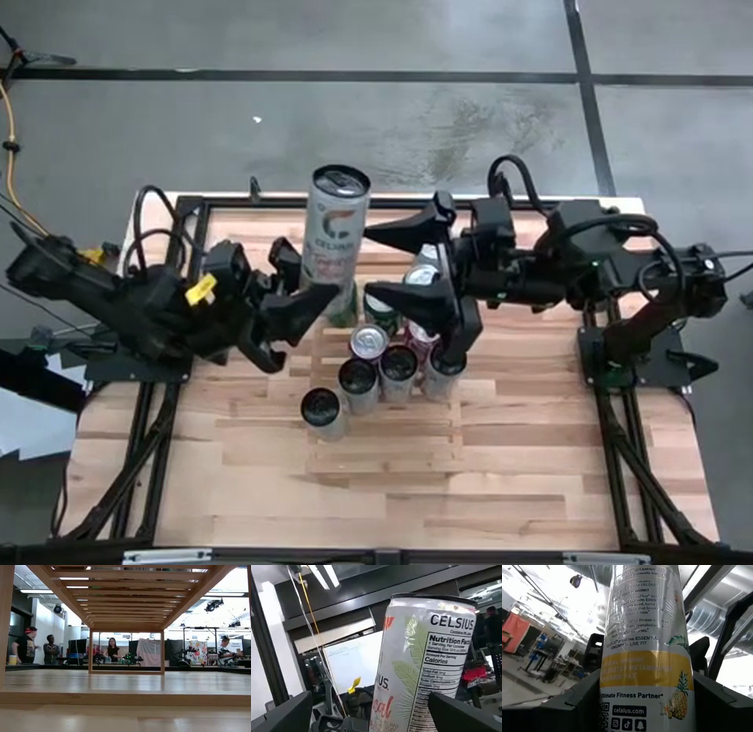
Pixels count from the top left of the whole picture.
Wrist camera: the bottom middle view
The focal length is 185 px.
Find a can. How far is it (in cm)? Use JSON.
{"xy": [419, 678], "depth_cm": 10.9}
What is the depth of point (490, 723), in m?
0.067
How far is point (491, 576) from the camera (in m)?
3.067
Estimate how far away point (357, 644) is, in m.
3.122
